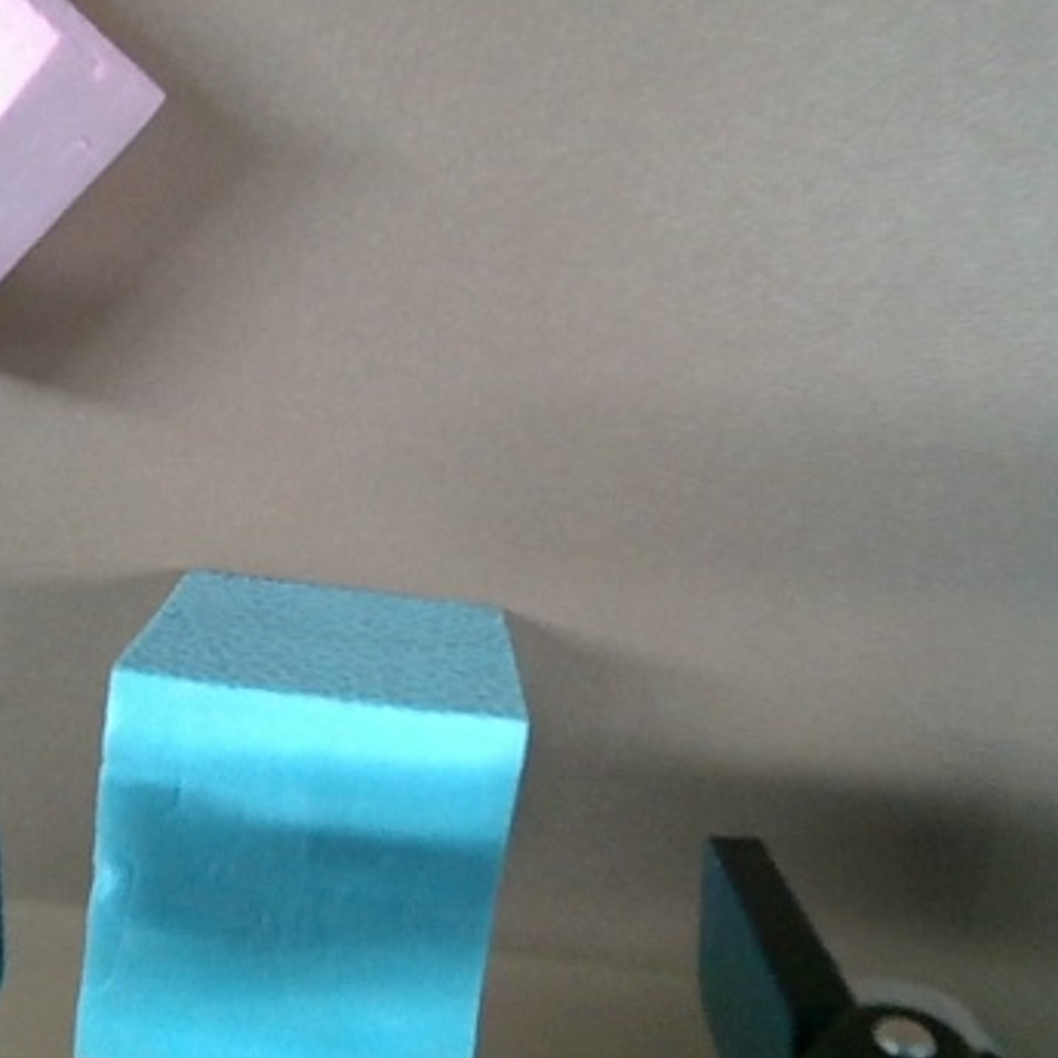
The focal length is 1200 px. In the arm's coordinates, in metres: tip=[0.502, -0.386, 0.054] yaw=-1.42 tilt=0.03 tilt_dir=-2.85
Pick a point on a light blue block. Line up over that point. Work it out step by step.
Light blue block: pixel (309, 881)
Where the gripper would land: (355, 872)
Error right in the image ≈ -0.007 m
Error up in the image ≈ -0.002 m
Image right, in the arm's axes = (cos(yaw), sin(yaw)) = (cos(-1.42), sin(-1.42)) = (0.150, -0.989)
Image up, in the arm's axes = (-sin(yaw), cos(yaw)) = (0.989, 0.150)
Move = error right × image right + error up × image up = -0.007 × (0.150, -0.989) + (-0.002) × (0.989, 0.150) = (-0.003, 0.007) m
New position = tip + move = (0.502, -0.386) + (-0.003, 0.007) = (0.499, -0.379) m
Length of the move = √((-0.003)² + 0.007²) = 0.008 m
Lined up before moving (within 0.02 m)? 0.008 < 0.02, so yes
